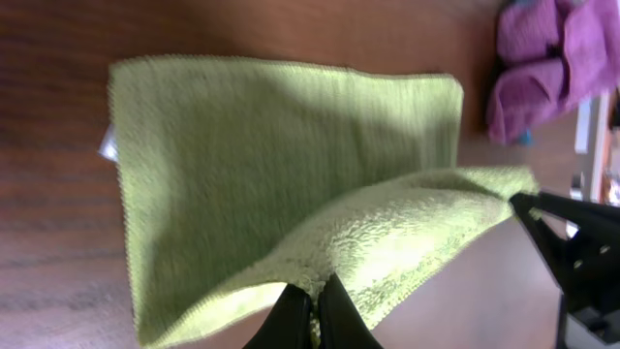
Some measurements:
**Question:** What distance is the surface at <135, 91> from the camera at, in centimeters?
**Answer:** The depth is 14.3 centimeters.

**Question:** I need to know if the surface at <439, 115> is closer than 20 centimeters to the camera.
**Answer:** No.

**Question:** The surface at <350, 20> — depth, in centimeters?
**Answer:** Looks like 22.6 centimeters.

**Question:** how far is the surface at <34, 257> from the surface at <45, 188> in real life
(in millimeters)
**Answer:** They're about 28 millimeters apart.

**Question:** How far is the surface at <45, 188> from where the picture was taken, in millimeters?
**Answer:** Roughly 126 millimeters.

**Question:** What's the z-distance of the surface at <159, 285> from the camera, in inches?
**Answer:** 6.1 inches or so.

